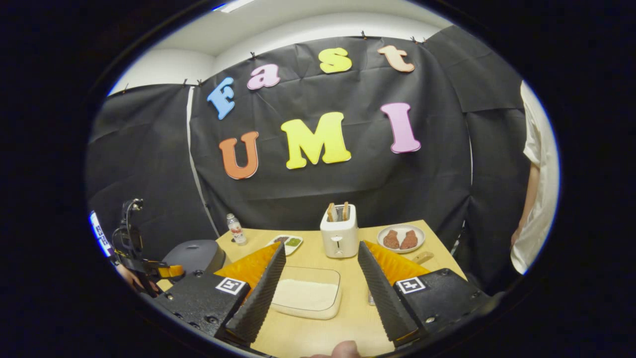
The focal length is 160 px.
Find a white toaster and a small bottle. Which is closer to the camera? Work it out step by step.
White toaster: pixel (339, 231), depth: about 50.4 cm
Small bottle: pixel (235, 227), depth: about 66.1 cm
Comparison: 50.4 < 66.1
Closer to the camera: white toaster
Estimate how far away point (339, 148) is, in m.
0.828
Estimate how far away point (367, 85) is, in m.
0.733
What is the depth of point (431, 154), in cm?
71.8
